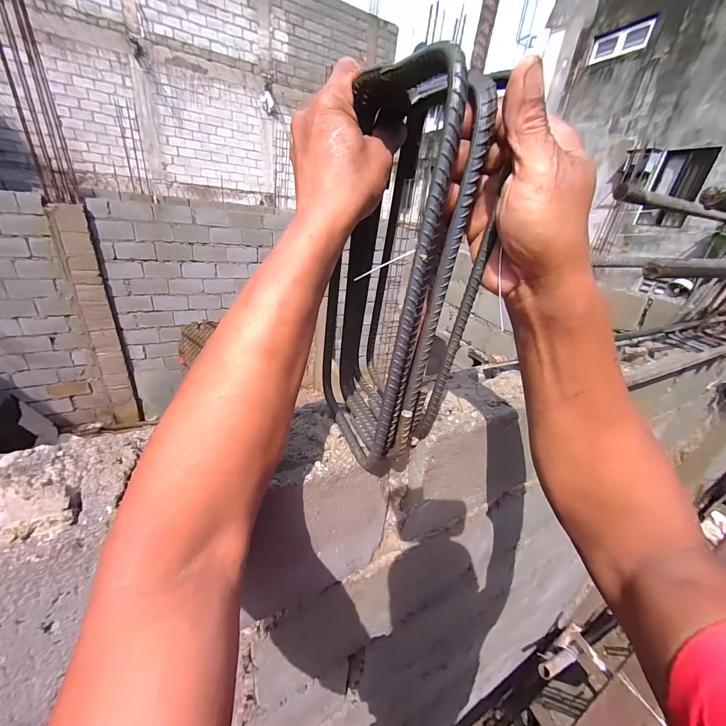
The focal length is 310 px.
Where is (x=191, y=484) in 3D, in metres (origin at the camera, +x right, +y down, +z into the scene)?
(-0.093, 0.066, 0.170)

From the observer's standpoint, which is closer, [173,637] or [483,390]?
[173,637]

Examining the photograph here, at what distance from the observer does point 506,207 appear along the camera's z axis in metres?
0.192

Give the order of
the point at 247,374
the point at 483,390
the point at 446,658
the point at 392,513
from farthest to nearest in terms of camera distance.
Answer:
the point at 446,658 > the point at 483,390 > the point at 392,513 > the point at 247,374

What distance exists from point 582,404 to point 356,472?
7.98 inches

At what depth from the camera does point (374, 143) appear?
247 mm

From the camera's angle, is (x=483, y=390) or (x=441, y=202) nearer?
(x=441, y=202)

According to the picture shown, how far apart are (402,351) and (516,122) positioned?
150mm

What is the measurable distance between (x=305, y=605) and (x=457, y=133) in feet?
1.558

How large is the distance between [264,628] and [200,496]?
0.284 meters

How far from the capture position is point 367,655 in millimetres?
573

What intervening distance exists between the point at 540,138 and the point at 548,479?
25.8 centimetres

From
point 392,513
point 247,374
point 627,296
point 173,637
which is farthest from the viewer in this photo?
point 627,296

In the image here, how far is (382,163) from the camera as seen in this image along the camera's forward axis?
0.816 feet

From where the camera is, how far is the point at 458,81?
6.33 inches

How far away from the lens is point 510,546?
0.679 meters

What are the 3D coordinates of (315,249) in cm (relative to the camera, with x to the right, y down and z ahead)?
(-3.4, -8.2, 22.5)

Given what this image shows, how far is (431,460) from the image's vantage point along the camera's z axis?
0.366 meters

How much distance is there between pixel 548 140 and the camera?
17.7cm

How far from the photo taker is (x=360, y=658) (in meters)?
0.568

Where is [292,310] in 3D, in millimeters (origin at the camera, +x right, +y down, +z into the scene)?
(-49, -37, 220)

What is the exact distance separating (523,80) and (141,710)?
34.6 centimetres

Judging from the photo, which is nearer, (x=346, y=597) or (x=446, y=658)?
(x=346, y=597)
